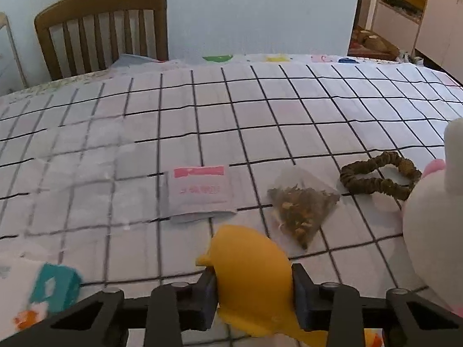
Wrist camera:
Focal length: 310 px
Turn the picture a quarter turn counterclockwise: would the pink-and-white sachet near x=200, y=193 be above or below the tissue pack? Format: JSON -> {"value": "above"}
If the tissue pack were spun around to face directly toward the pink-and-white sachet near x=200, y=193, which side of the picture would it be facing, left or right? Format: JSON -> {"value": "right"}
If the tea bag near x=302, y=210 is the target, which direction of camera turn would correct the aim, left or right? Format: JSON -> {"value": "right"}
